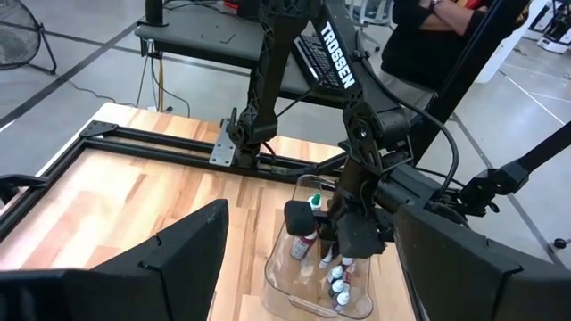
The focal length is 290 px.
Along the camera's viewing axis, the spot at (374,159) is 0.36 meters out.
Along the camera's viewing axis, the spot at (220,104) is 2.38 meters out.
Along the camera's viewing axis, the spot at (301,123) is 2.35 meters out.
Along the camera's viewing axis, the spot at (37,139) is 1.70 meters out.
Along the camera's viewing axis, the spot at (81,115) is 1.93 meters out.
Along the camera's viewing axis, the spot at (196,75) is 2.66 meters out.
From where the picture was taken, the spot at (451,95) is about 0.54 meters away.
